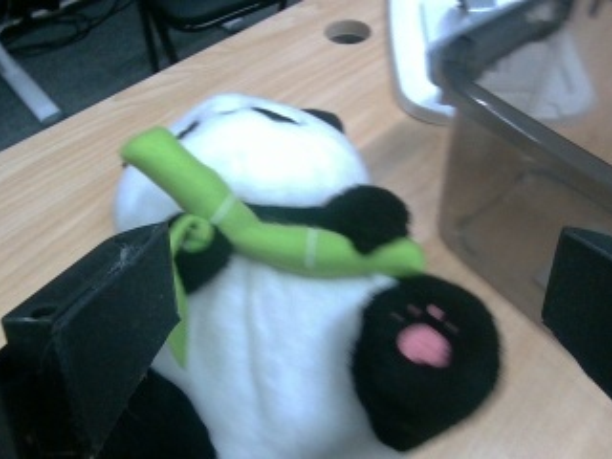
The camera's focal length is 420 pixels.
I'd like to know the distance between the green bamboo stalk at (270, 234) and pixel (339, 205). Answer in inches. Around 1.3 in.
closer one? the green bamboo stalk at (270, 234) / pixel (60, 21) The green bamboo stalk at (270, 234).
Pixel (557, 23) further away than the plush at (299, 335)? Yes.
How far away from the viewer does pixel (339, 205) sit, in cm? Around 17.3 cm.
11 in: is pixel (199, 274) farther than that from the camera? No.
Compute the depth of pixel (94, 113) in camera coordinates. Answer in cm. Around 38.5 cm.
